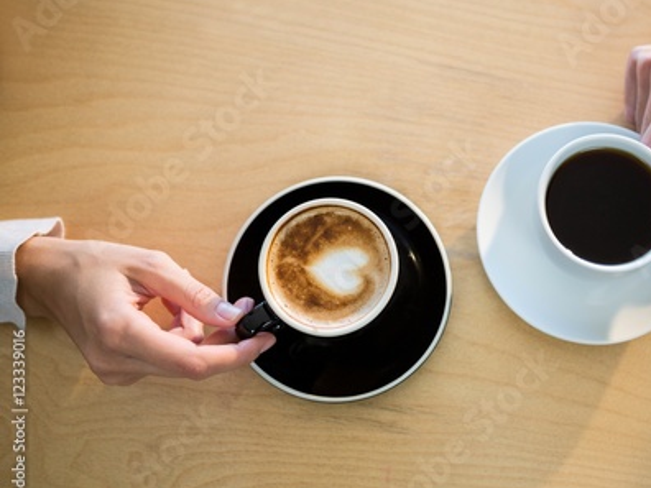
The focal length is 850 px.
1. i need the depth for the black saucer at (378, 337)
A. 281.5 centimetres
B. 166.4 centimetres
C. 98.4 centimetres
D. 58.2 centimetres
D.
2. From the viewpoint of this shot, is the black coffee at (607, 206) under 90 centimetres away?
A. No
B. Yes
B.
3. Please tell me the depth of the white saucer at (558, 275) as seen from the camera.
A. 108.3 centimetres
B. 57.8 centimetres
B.
